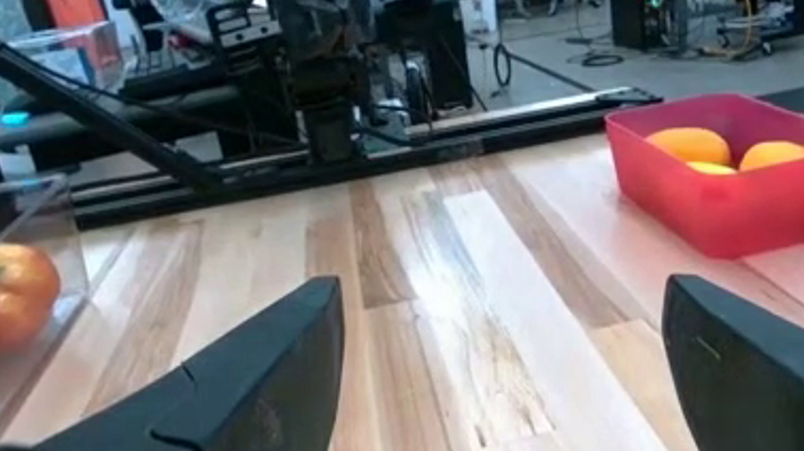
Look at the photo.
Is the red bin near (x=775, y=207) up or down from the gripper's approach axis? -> down
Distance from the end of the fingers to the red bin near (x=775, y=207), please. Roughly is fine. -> 0.42 m
